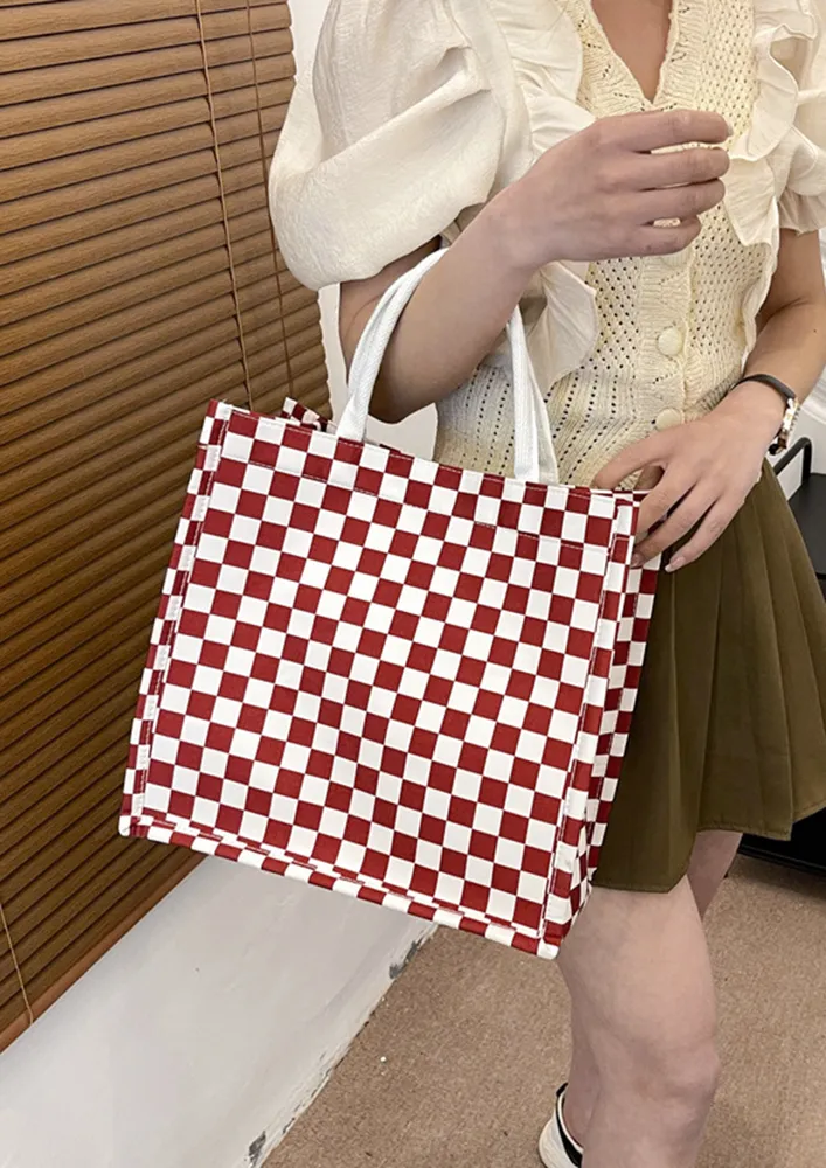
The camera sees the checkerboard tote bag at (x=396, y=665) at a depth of one hundred fourteen centimetres.
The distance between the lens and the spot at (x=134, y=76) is one hundred thirty-three centimetres.
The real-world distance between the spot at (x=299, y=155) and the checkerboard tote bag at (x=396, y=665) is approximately thirty-five centimetres.
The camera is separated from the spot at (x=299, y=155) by one hundred twenty-two centimetres.
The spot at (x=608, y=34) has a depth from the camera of one hundred twenty-three centimetres.
